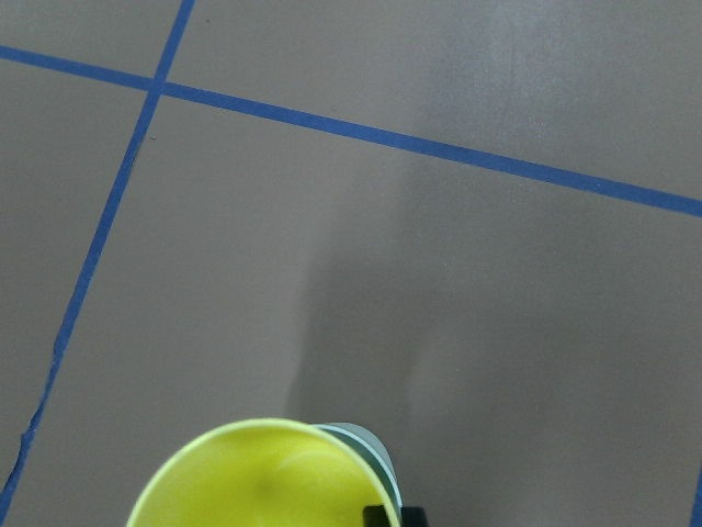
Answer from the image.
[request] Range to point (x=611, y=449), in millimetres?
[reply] 293 millimetres
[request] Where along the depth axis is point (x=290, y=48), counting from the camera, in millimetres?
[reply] 361 millimetres
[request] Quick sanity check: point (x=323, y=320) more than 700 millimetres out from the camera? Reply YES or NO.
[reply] NO
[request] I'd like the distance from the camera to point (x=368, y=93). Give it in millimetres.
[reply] 347 millimetres
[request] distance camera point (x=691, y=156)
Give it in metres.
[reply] 0.312 metres
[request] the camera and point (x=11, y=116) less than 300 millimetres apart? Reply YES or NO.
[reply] NO
